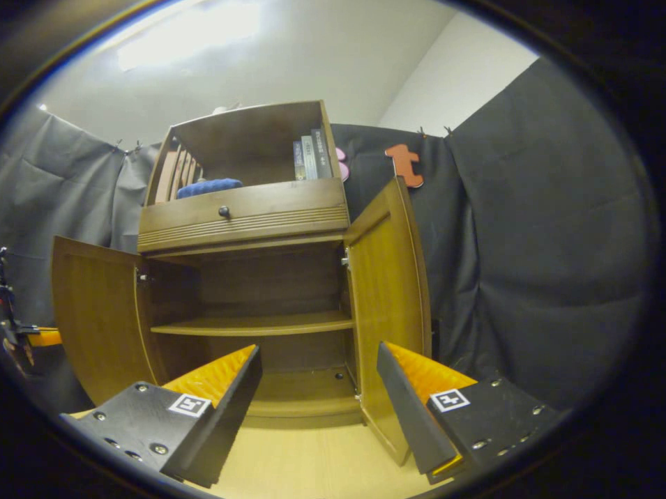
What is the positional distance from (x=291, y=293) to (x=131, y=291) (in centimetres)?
55.5

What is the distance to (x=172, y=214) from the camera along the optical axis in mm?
467

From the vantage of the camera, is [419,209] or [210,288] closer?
[210,288]

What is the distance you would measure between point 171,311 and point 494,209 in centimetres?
142.8

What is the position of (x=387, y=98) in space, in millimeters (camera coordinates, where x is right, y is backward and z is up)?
(655, -1935, 1932)

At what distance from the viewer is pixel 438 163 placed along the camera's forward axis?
43.75 inches

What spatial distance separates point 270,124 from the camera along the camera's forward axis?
29.42 inches

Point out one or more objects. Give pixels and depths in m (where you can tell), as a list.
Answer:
- wooden shoe cabinet (245, 215): 0.488 m
- inner shelf (253, 324)

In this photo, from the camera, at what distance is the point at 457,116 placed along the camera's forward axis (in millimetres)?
1105

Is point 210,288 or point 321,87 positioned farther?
point 321,87

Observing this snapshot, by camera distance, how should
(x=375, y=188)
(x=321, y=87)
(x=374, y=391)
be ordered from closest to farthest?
(x=374, y=391)
(x=375, y=188)
(x=321, y=87)

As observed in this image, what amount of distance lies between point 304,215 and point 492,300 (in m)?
0.985

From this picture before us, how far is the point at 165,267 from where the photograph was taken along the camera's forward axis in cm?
56.6

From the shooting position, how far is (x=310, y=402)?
490 millimetres

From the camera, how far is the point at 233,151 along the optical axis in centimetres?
86.0

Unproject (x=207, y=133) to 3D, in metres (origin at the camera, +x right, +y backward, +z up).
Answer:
(-0.507, -0.704, 0.556)

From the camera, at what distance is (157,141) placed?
0.873 meters

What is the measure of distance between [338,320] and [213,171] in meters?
0.945
